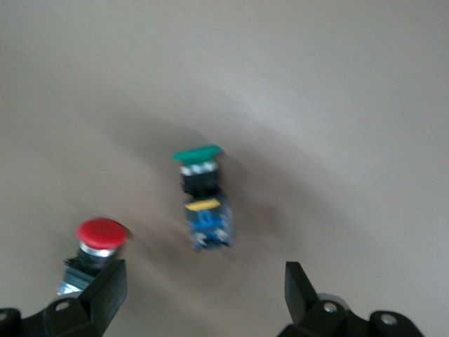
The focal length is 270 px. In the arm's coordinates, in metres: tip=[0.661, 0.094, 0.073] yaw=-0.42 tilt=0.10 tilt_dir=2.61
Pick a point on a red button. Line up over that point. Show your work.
Red button: at (99, 239)
Going straight down, the gripper lands at: (217, 240)
Error right in the picture ≈ -0.098 m
Error up in the picture ≈ -0.003 m
Picture right, in the arm's axes = (cos(yaw), sin(yaw)) = (cos(-0.42), sin(-0.42)) = (0.913, -0.408)
Picture up, in the arm's axes = (-sin(yaw), cos(yaw)) = (0.408, 0.913)
Move = error right × picture right + error up × picture up = -0.098 × (0.913, -0.408) + (-0.003) × (0.408, 0.913) = (-0.091, 0.037) m
Target = tip + move = (0.661, 0.094) + (-0.091, 0.037) = (0.570, 0.131) m
Length of the move = √((-0.091)² + 0.037²) = 0.098 m
Lined up to begin with (within 0.02 m)? 0.098 ≥ 0.02, so no
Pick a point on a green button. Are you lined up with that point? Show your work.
Green button: at (203, 196)
Going straight down, the gripper lands at: (217, 240)
Error right in the picture ≈ -0.010 m
Error up in the picture ≈ 0.035 m
Picture right, in the arm's axes = (cos(yaw), sin(yaw)) = (cos(-0.42), sin(-0.42)) = (0.913, -0.408)
Picture up, in the arm's axes = (-sin(yaw), cos(yaw)) = (0.408, 0.913)
Move = error right × picture right + error up × picture up = -0.010 × (0.913, -0.408) + 0.035 × (0.408, 0.913) = (0.005, 0.036) m
Target = tip + move = (0.661, 0.094) + (0.005, 0.036) = (0.666, 0.130) m
Length of the move = √(0.005² + 0.036²) = 0.036 m
Lined up (within 0.02 m)? 0.036 ≥ 0.02, so no
